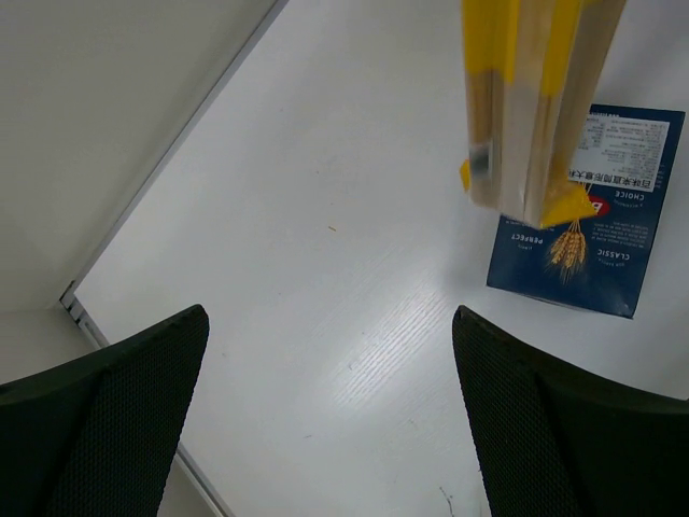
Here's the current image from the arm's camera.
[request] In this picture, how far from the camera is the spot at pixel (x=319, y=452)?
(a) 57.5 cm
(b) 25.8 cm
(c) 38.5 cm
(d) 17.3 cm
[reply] (a) 57.5 cm
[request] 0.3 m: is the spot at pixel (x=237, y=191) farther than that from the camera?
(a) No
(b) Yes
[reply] (b) Yes
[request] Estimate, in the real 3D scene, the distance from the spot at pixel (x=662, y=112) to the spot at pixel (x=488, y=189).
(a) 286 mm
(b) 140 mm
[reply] (a) 286 mm
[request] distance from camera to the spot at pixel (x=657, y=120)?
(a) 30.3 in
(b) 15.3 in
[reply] (b) 15.3 in
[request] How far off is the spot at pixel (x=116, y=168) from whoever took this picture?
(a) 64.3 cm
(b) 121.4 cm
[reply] (a) 64.3 cm
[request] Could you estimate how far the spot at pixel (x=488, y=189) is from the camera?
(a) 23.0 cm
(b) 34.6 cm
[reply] (a) 23.0 cm
